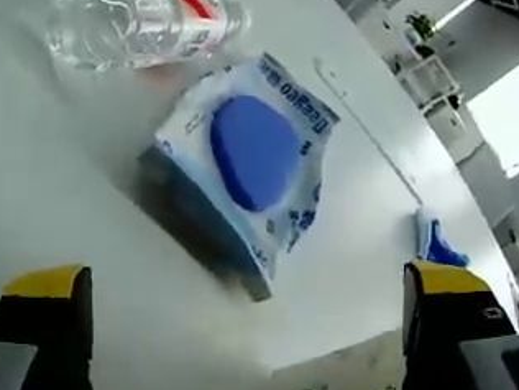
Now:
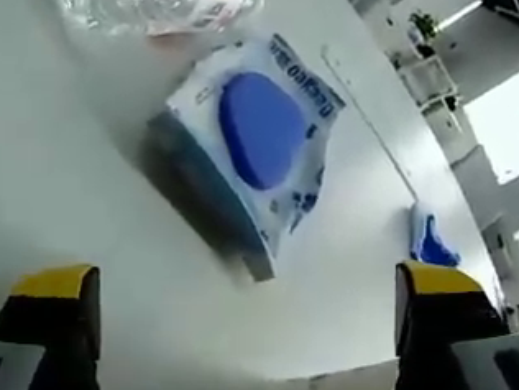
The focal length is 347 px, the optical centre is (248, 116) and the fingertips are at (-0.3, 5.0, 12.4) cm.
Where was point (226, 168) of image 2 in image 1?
[218, 194]
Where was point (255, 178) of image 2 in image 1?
[249, 201]
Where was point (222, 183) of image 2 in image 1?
[214, 211]
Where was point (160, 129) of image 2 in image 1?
[150, 162]
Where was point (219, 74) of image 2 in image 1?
[209, 101]
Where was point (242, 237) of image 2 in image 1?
[237, 261]
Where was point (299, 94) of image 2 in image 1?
[292, 112]
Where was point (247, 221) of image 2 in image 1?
[241, 246]
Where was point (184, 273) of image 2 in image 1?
[181, 296]
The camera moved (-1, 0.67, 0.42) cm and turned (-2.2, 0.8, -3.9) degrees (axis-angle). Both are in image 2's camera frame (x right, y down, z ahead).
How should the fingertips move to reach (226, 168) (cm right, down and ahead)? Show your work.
Match in image 1: (218, 194)
Lens distortion: small
Corrected for the turn = (218, 194) rotated by (2.2, -0.8, 3.9) degrees = (209, 178)
Shift in x = 209 - 226 = -17 px
Pixels from centre = 209 - 248 = -39 px
Depth = (focal length × move right - pixels from centre × move ahead) / shift = (347 × (-1) - (-39) × 0.42) / (-17) = (-347 - (-16.38)) / (-17) = -330.62 / (-17) = 19.4 cm
Right of the camera = (x - centre x) × depth / focal length = (226 - 248) × 19.4 / 347 = -1.2 cm
Down from the camera = (y - centre y) × depth / focal length = (168 - 116) × 19.4 / 347 = 2.9 cm
From the fingertips = (right, down, depth) - fingertips = (-1.2, 2.9, 19.4) - (-0.3, 5.0, 12.4) = (-0.9, -2.1, 7.0) cm
Between the fingers? no
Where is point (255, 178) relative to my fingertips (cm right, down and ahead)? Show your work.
Match in image 1: (249, 201)
Lens distortion: small
Corrected for the turn = (249, 201) rotated by (2.2, -0.8, 3.9) degrees = (239, 187)
Shift in x = 239 - 255 = -16 px
Pixels from centre = 239 - 248 = -9 px
Depth = (focal length × move right - pixels from centre × move ahead) / shift = (347 × (-1) - (-9) × 0.42) / (-16) = (-347 - (-3.78)) / (-16) = -343.22 / (-16) = 21.5 cm
Right of the camera = (x - centre x) × depth / focal length = (255 - 248) × 21.5 / 347 = 0.4 cm
Down from the camera = (y - centre y) × depth / focal length = (178 - 116) × 21.5 / 347 = 3.8 cm
From the fingertips = (right, down, depth) - fingertips = (0.4, 3.8, 21.5) - (-0.3, 5.0, 12.4) = (0.7, -1.2, 9.1) cm
Between the fingers? no
